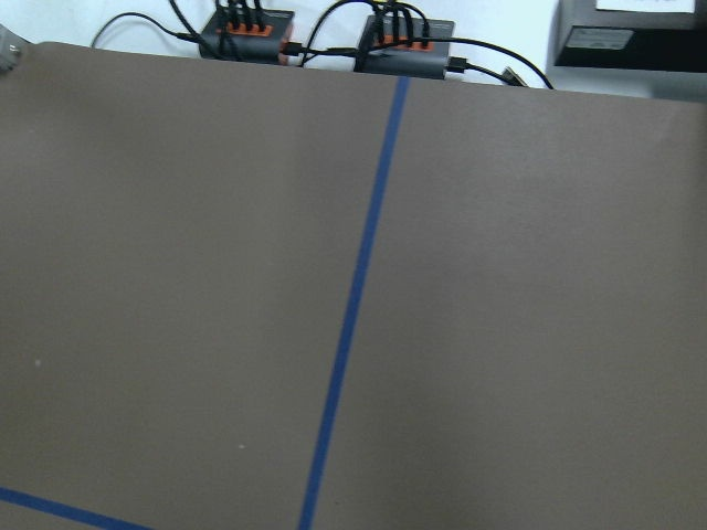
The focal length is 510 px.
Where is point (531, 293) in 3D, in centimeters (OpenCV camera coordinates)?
(13.5, 2.3, 38.6)

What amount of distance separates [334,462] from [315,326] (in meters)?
0.104

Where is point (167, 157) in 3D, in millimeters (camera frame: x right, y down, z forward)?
(-164, -93, 450)

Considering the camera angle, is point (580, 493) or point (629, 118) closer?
point (580, 493)

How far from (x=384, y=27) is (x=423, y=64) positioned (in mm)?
56

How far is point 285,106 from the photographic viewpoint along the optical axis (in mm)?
440

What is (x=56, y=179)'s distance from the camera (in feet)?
1.520

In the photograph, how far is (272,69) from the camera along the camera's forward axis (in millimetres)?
448

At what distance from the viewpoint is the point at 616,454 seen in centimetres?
35.8

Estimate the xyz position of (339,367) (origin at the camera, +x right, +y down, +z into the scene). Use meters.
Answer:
(-0.011, 0.082, 0.400)

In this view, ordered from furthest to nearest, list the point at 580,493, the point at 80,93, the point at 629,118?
the point at 80,93, the point at 629,118, the point at 580,493

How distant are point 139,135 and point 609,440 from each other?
454 mm

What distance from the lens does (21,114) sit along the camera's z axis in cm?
48.0

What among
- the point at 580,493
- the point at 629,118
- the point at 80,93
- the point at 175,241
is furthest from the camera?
the point at 80,93

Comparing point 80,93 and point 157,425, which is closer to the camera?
point 157,425

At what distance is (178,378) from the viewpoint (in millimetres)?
417

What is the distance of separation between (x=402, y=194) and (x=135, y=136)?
247 millimetres

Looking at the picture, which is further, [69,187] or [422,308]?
[69,187]

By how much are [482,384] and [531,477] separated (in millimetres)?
72

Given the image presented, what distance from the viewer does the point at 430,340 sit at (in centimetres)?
39.2

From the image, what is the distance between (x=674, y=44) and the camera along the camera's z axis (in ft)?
1.455

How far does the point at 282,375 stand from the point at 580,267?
244mm

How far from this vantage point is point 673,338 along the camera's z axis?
1.200ft
